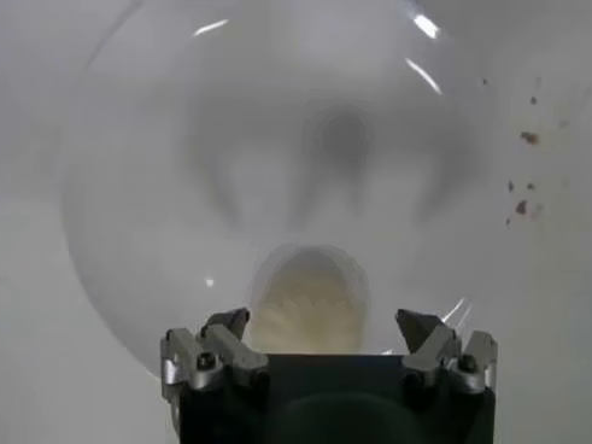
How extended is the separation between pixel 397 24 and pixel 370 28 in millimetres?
19

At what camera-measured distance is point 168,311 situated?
11.37 inches

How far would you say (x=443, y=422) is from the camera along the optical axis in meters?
0.13

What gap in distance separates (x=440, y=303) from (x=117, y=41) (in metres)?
0.30

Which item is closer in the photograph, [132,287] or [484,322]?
[132,287]

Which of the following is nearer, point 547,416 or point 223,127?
point 223,127

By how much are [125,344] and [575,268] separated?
35.3 cm

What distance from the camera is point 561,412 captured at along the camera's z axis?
0.32 meters

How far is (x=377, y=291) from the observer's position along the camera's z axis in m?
0.30

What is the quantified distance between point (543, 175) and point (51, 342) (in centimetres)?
40.0

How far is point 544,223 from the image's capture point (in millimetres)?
312

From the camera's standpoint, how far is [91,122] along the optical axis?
0.879 ft

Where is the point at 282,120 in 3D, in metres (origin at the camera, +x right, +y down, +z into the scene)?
(-0.010, -0.075, 0.293)

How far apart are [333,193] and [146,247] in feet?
0.47

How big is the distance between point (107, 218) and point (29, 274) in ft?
0.25

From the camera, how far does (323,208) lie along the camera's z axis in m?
0.30

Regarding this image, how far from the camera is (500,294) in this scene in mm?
311

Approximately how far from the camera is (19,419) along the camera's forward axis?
0.29 metres

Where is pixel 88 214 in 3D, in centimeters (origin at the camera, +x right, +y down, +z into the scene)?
(-14.3, -0.5, 27.5)

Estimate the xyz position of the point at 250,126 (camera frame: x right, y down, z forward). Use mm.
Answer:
(-34, -70, 292)
